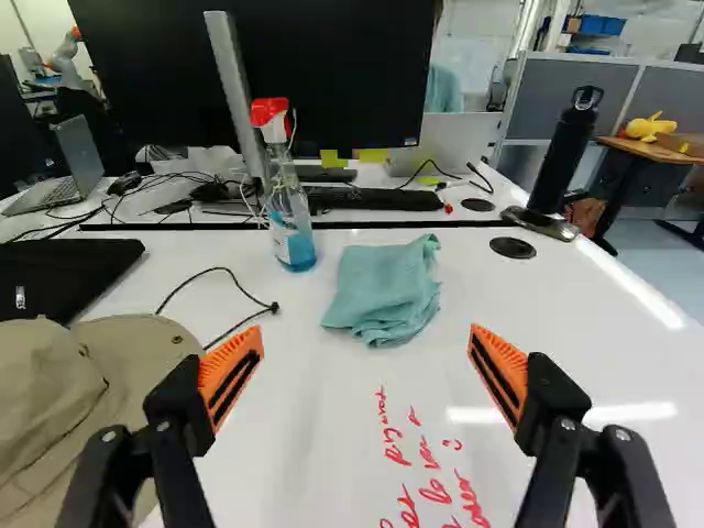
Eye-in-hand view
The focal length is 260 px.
Query: Find a black bottle and give the pixel. Write "skip" for anything that's not in the picture.
Result: x=564, y=153
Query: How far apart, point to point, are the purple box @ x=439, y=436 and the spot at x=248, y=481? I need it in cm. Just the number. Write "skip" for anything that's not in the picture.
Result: skip
Query: does the camera sit more than 70 centimeters from the white table @ x=484, y=298
Write "skip" for anything that's not in the picture.
Result: No
Query: Distance from the spot at x=84, y=395 to the spray bottle @ x=287, y=215? I need it in cm. Just the number. Write "skip" for anything that's not in the picture.
Result: 31.2
